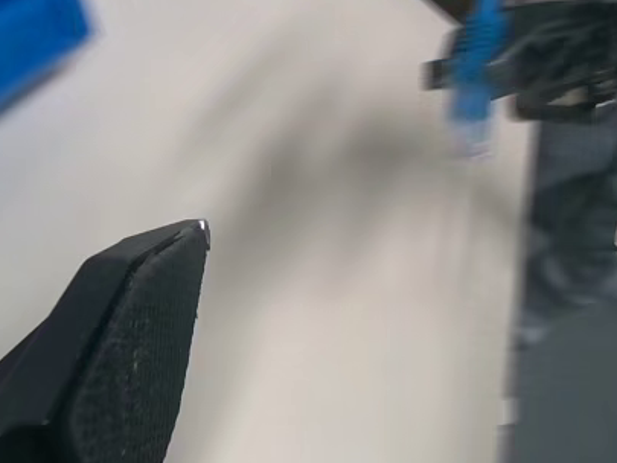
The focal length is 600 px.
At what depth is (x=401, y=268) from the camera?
1.052 feet

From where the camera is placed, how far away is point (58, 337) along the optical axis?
6.8 cm

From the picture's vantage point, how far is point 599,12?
7.46 inches

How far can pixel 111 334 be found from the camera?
6.9cm

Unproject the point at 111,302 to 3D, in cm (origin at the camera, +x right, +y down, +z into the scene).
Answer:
(-2.2, 0.8, 7.2)

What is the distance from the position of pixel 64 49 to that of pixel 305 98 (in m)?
0.154

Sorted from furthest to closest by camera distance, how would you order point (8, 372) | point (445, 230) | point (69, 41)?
1. point (445, 230)
2. point (69, 41)
3. point (8, 372)

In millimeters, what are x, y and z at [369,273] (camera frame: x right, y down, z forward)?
(31, 21, 306)

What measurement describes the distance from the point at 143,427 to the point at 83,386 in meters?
0.016

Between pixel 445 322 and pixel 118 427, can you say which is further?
pixel 445 322

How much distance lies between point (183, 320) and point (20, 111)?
19.8 cm

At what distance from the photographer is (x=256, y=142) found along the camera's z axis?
320mm

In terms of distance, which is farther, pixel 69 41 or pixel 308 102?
pixel 308 102

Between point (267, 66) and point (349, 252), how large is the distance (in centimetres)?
13.4

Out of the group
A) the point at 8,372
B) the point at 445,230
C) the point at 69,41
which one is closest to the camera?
the point at 8,372

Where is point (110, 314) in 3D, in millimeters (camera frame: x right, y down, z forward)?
(-22, 9, 71)

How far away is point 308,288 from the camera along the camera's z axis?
0.279 metres

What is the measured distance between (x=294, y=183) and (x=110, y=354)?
9.94 inches

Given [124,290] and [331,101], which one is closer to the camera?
[124,290]

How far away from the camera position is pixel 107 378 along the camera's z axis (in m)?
0.067

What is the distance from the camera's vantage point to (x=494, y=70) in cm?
20.1

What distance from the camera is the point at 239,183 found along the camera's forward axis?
29.6cm

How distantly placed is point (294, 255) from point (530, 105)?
0.129m
